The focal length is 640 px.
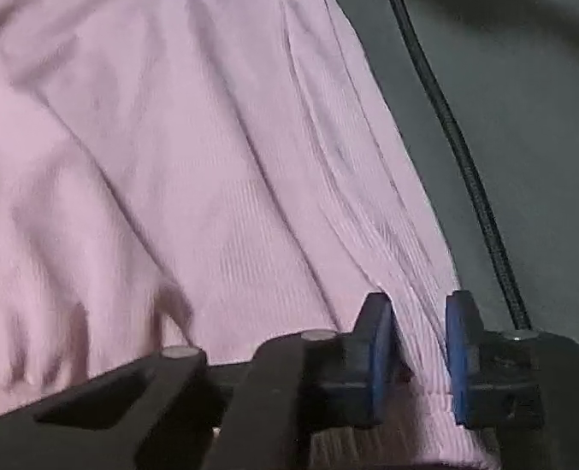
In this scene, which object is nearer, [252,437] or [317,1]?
[252,437]

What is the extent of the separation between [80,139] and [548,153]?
208mm

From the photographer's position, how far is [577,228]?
9.57 inches

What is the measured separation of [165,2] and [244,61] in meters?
0.08

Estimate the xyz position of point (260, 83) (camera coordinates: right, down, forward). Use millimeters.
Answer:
(-15, -71, 295)

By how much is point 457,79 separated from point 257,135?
12.2 centimetres

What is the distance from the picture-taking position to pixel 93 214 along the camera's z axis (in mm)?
211

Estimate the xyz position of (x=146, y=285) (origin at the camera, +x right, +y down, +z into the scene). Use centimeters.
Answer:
(-4.4, 1.6, 19.1)

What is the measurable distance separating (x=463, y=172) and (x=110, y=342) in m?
0.16

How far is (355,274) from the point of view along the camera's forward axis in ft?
0.68

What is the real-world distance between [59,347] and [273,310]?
0.214ft

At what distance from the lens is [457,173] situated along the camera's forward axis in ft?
0.86

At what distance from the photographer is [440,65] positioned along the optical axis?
0.33m

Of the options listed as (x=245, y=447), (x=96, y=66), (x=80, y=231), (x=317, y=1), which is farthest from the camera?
(x=317, y=1)

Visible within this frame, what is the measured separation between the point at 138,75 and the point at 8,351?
16.3 centimetres

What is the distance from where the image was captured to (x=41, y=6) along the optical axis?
0.33 m

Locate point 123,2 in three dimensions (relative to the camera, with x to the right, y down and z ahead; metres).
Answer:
(-0.100, -0.128, 0.341)

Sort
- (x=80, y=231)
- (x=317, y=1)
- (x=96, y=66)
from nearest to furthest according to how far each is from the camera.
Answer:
(x=80, y=231) → (x=96, y=66) → (x=317, y=1)

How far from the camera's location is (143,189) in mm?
230

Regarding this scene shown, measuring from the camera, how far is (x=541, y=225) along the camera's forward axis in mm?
244

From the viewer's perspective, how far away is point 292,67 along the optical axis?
30.8 cm

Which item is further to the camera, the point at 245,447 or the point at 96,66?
the point at 96,66
